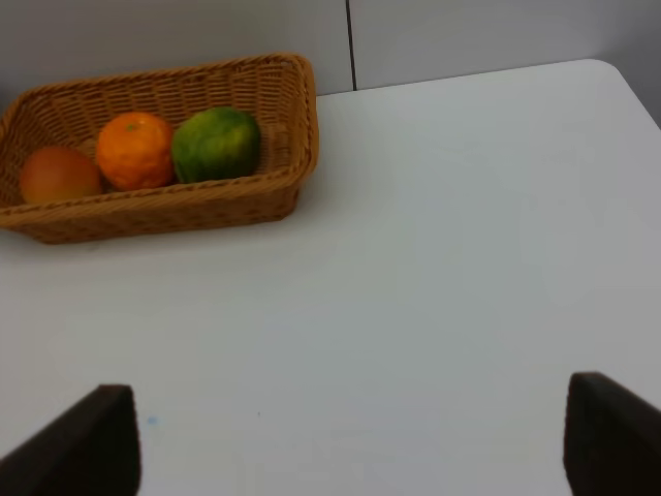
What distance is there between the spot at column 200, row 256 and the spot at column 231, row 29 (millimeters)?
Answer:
~239 mm
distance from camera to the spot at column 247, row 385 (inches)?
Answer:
Roughly 17.3 in.
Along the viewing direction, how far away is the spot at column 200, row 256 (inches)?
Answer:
21.0 in or so.
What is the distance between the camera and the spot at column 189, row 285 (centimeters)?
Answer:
Approximately 51.1 cm.
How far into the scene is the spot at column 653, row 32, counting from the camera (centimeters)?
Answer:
Somewhere near 65.0 cm.
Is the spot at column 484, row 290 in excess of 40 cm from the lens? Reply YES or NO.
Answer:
YES
